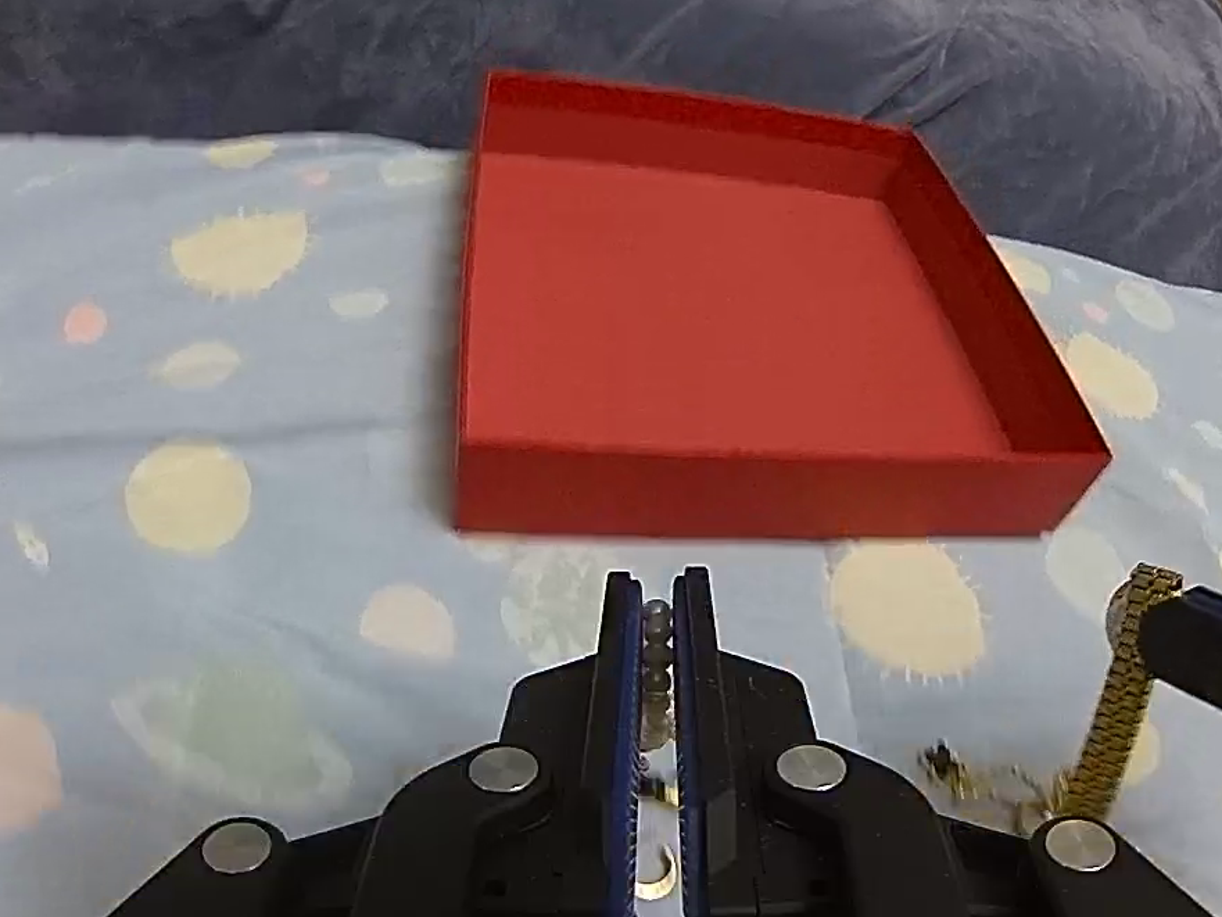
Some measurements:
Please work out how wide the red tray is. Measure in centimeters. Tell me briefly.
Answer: Looks like 25.1cm.
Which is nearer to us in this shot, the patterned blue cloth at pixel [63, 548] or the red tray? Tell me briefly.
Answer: The patterned blue cloth is in front.
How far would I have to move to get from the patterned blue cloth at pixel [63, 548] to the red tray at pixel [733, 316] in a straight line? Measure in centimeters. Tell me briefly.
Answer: Just about 28.8cm.
